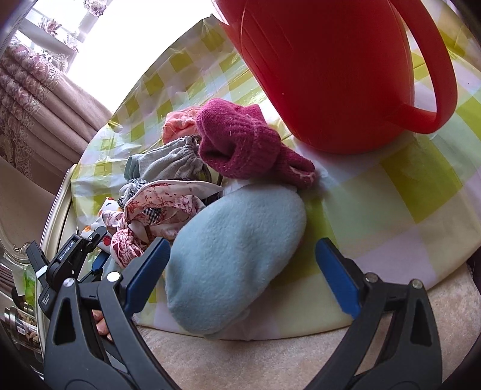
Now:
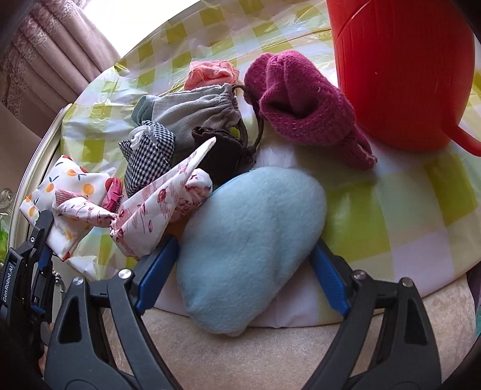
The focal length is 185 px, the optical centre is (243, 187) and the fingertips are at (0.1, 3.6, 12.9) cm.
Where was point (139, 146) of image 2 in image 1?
[129, 201]
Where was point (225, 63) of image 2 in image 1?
[191, 112]
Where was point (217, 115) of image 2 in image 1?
[184, 165]
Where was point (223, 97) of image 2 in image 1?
[185, 149]
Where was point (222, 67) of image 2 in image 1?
[189, 116]
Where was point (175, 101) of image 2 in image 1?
[153, 157]
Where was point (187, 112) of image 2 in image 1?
[162, 167]
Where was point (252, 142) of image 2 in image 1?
[214, 182]
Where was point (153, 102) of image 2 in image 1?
[138, 160]
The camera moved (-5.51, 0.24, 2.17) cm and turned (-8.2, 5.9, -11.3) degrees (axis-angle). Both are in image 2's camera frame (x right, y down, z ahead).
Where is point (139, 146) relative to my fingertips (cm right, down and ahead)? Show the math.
Match in image 1: (129, 201)
Lens distortion: too large to triangulate
Depth ≈ 14.4 cm
Right of the camera ≈ -9.2 cm
Down from the camera ≈ -3.6 cm
From the fingertips = (right, down, depth) - fingertips = (-9.2, -3.6, 14.4) - (0.1, 3.6, 12.9) = (-9.3, -7.2, 1.5) cm
Is that point where the fingertips would close? no
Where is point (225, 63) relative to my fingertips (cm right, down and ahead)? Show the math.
Match in image 1: (191, 112)
Lens distortion: large, but it has little effect on this depth
Without the rotation = (191, 112) rotated by (8.2, -5.9, 11.3) degrees = (185, 64)
Parallax in x = 185 - 225 = -40 px
Pixels from centre = 185 - 243 = -58 px
Depth = (focal length * move right - pixels from centre * move ahead) / parallax = (185 * (-5.51) - (-58) * 2.17) / (-40) = (-1019.35 - (-125.86)) / (-40) = -893.49 / (-40) = 22.3 cm
Right of the camera ≈ -2.6 cm
Down from the camera ≈ -17.8 cm
From the fingertips = (right, down, depth) - fingertips = (-2.6, -17.8, 22.3) - (0.1, 3.6, 12.9) = (-2.7, -21.4, 9.4) cm
Is that point where the fingertips would close? no
